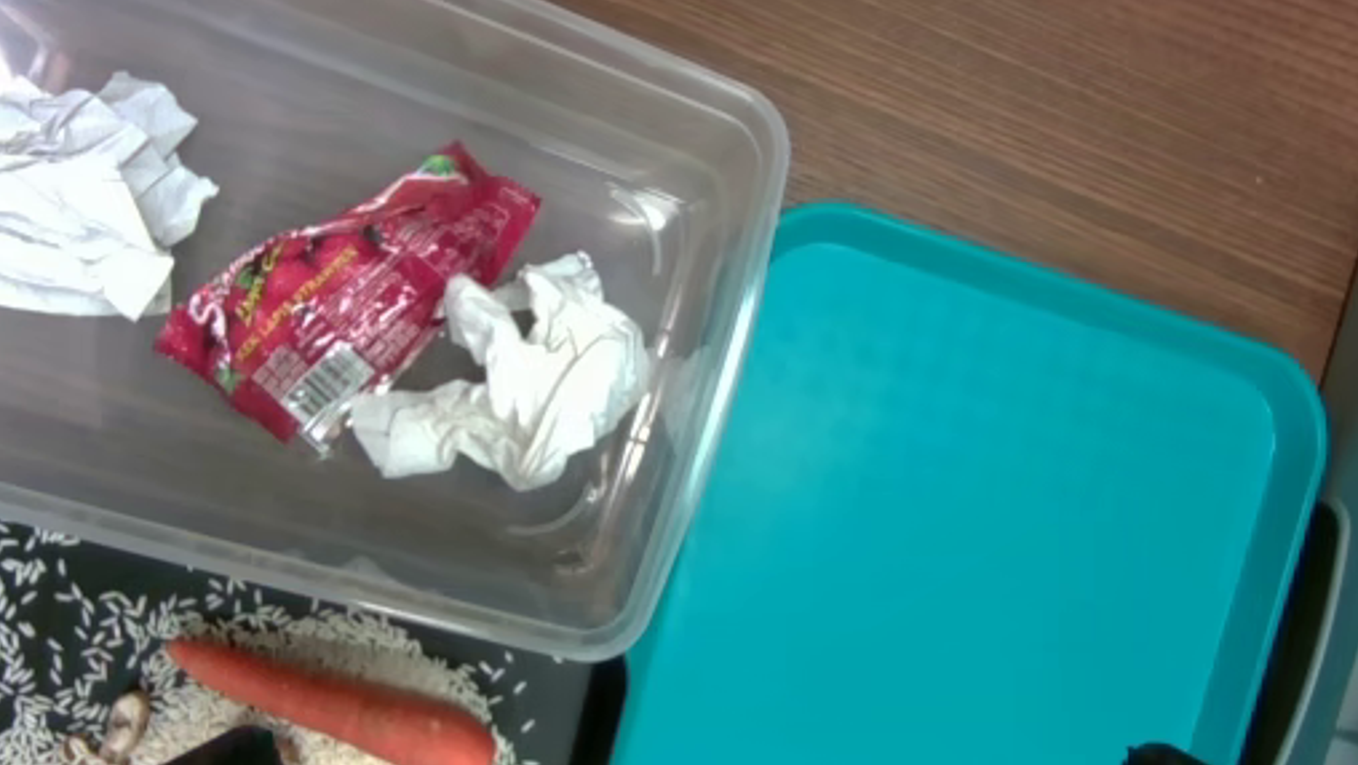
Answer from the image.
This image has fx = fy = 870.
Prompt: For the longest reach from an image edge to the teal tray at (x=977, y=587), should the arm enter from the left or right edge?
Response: Left

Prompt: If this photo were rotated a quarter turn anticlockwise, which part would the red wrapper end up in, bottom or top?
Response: Bottom

